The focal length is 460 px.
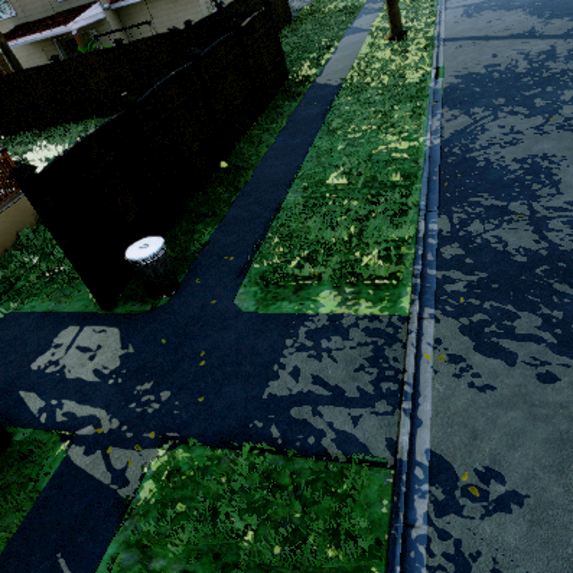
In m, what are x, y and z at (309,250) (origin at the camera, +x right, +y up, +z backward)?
(0.41, 0.61, -8.04)

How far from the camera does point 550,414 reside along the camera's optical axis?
4626 mm

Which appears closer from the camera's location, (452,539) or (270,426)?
(452,539)

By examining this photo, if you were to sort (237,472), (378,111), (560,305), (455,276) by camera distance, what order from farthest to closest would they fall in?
1. (378,111)
2. (455,276)
3. (560,305)
4. (237,472)

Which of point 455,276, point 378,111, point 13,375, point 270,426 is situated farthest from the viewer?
point 378,111

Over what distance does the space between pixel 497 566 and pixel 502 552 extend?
133 millimetres

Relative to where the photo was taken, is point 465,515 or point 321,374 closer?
point 465,515

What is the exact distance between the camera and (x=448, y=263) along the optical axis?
6.98m

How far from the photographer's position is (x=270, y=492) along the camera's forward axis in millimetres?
4690

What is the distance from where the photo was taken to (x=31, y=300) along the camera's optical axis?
8.90m

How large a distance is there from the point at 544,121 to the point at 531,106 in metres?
1.01

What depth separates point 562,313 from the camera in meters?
5.62

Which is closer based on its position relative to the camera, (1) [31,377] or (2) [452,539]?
(2) [452,539]

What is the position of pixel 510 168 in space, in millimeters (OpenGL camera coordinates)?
(4210, 2202, -8670)

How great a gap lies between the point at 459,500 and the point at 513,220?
4.85 meters

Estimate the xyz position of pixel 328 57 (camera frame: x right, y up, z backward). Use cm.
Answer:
(167, 896, -1849)

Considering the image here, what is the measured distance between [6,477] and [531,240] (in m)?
7.84

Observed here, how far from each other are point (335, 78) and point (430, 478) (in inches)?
575

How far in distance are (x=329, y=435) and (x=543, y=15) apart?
57.9 ft

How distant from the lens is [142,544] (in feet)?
15.0

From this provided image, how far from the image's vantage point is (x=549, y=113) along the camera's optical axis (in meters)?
10.0

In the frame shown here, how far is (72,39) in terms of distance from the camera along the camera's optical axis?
33.5m

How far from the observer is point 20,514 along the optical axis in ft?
17.1
